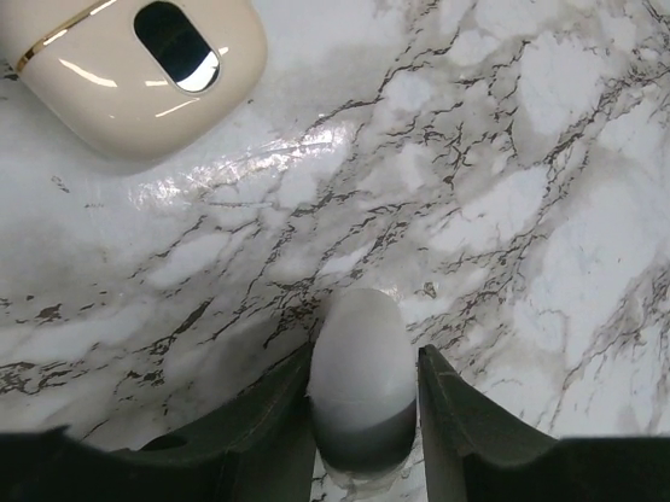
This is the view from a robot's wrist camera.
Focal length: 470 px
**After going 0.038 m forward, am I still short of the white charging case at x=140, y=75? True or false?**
false

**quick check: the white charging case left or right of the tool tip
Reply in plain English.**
Confirmed: left.

